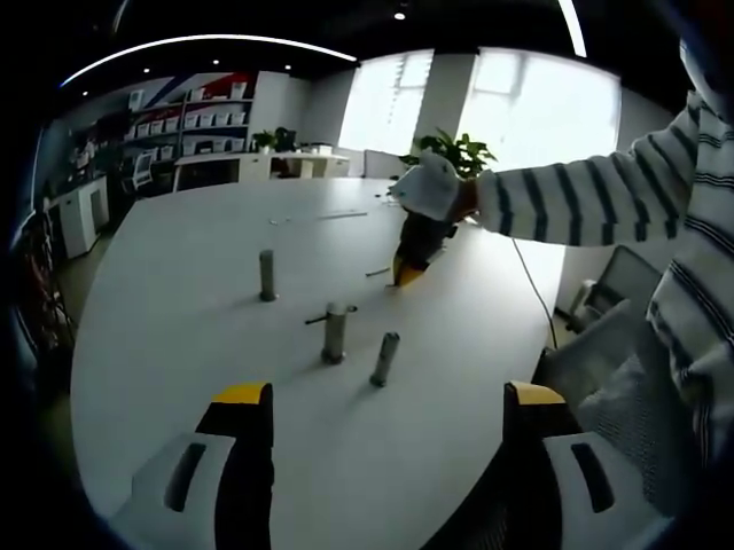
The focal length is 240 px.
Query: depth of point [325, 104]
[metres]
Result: 3.903 m
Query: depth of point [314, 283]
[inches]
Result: 13.8 in
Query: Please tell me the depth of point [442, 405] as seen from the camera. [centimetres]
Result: 21.4 cm
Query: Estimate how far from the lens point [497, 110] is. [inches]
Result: 79.0 in
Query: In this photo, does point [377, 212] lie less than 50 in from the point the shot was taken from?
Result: yes
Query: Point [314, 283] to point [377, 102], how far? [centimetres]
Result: 397.7 cm
